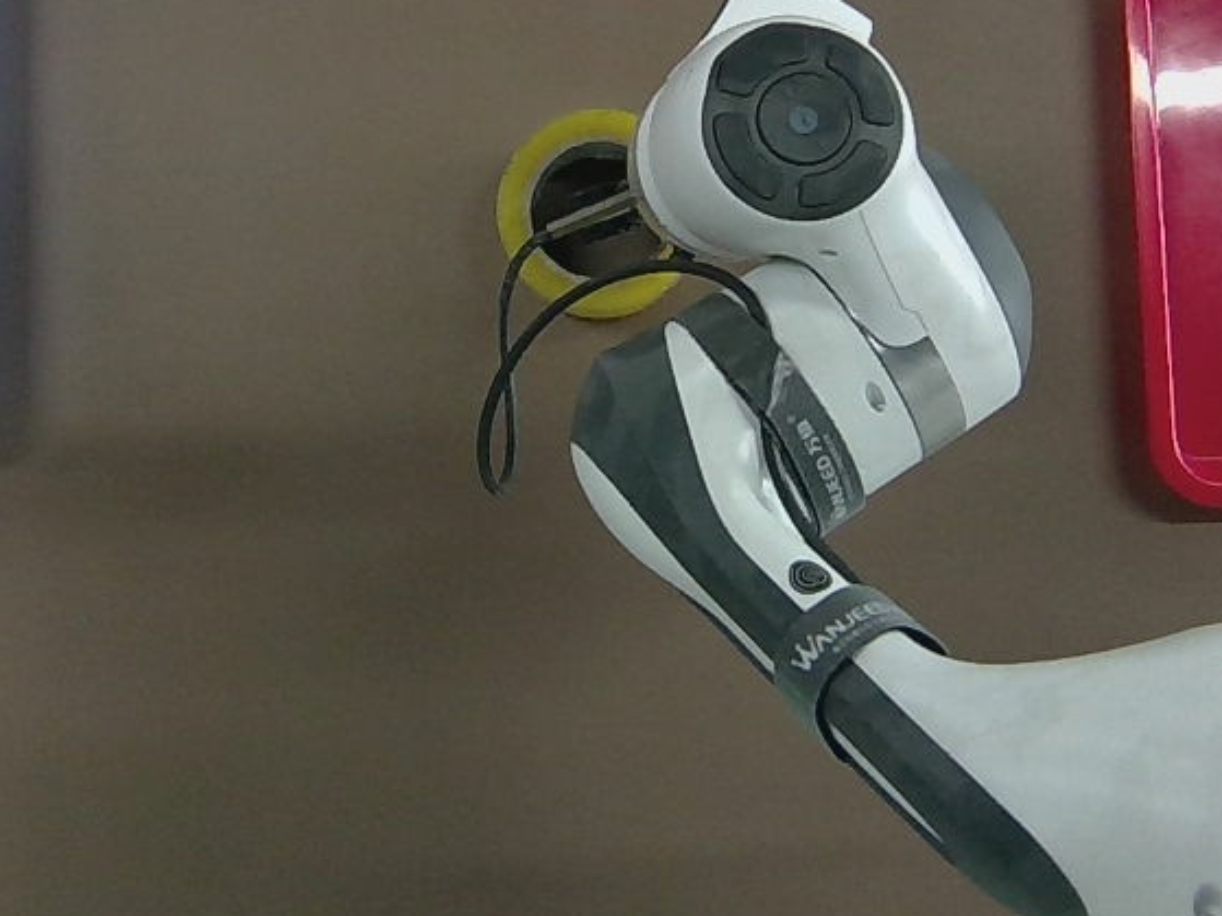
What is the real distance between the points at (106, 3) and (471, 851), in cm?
52.4
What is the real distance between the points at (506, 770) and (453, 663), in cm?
6.4
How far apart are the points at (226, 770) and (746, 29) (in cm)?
53.7
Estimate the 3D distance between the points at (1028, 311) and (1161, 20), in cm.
38.1
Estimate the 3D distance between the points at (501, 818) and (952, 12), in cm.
52.3
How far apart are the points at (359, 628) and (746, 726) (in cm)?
22.3
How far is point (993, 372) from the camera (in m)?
0.545
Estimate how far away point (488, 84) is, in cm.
87.3
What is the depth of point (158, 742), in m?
0.829
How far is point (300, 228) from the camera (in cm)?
85.9
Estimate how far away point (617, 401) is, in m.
0.541
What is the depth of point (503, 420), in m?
0.846
